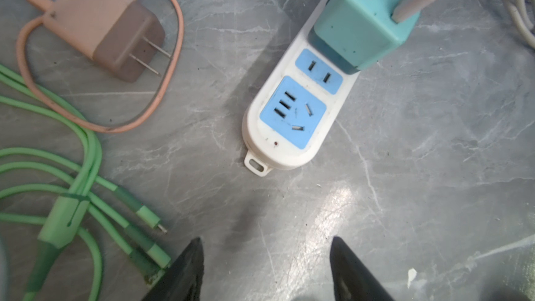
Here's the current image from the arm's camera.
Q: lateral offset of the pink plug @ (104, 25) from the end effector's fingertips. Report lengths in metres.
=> 0.093 metres left
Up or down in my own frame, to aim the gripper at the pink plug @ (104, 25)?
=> up
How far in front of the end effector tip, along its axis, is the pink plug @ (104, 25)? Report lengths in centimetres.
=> 6.7 centimetres
